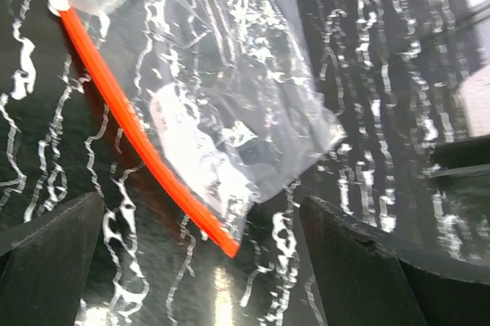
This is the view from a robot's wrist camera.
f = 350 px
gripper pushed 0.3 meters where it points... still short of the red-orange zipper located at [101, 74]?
No.

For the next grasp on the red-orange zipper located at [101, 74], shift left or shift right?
Left.

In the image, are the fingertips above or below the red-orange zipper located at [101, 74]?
Below.

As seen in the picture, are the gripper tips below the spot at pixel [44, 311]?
No.

